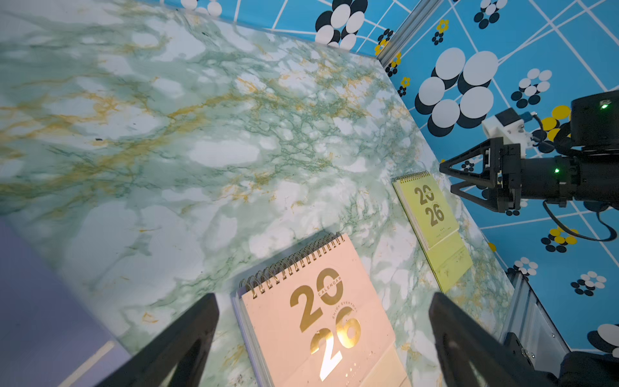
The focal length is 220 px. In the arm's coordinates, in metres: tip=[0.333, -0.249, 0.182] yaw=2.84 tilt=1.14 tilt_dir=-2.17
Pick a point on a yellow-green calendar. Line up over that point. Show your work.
Yellow-green calendar: pixel (424, 203)
Spot straight below the gripper: (230, 321)
Error right in the image ~ 0.351 m
Error up in the image ~ 0.208 m
Image right, in the arm's axes = (cos(yaw), sin(yaw)) = (cos(2.84), sin(2.84)) = (-0.955, 0.297)
Image up, in the arm's axes = (-sin(yaw), cos(yaw)) = (-0.297, -0.955)
Move = error right * image right + error up * image up = 0.351 * (-0.955, 0.297) + 0.208 * (-0.297, -0.955) = (-0.397, -0.094) m
Goal = tip + move = (0.333, -0.249) + (-0.397, -0.094) = (-0.064, -0.343) m
Distance to move = sqrt((-0.397)**2 + (-0.094)**2) = 0.408 m
Lined up before the move (within 0.02 m)? 0.408 >= 0.02, so no
